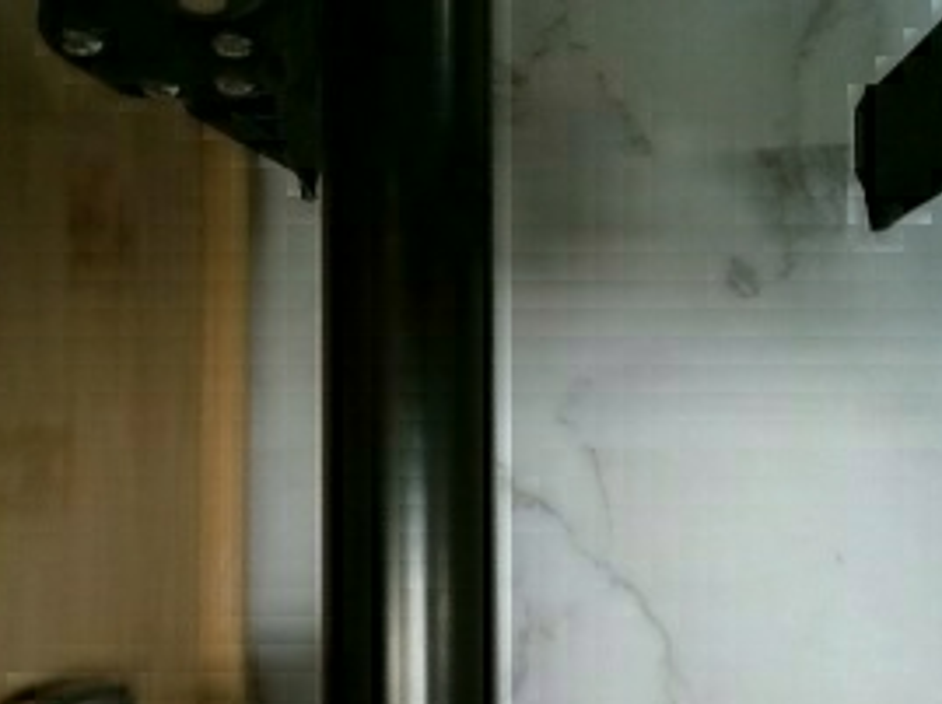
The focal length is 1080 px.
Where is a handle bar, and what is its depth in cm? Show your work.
Position in the image: (411, 436)
Opposite edges: (327, 420), (492, 420)
Size in the image = 492 - 327 = 165 px
Physical size: about 1.9 cm
Depth = focal length * physical size / size in the image = 1080 * 1.9 / 165 = 12.4 cm
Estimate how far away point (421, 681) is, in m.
0.121
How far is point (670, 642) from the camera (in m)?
0.204
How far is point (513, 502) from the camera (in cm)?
21.2
